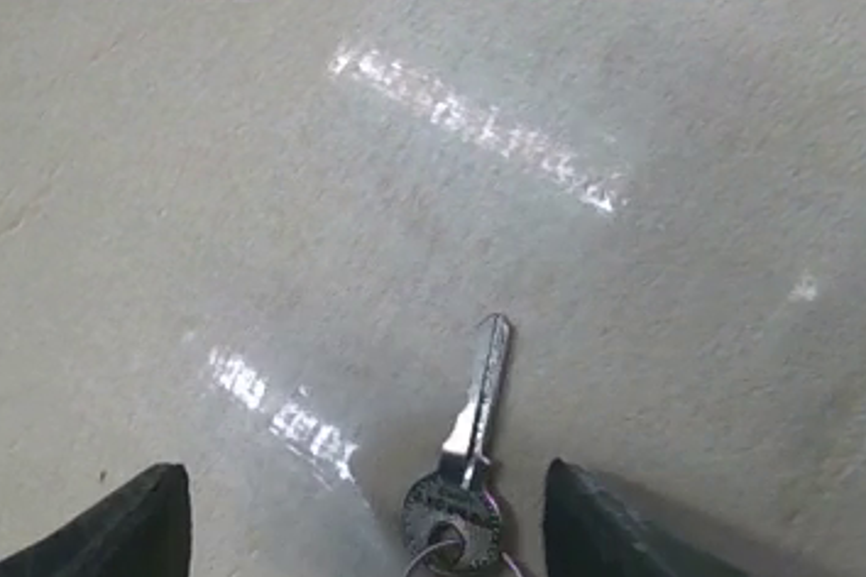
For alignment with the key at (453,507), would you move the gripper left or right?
right
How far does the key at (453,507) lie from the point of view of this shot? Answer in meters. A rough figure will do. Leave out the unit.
0.16
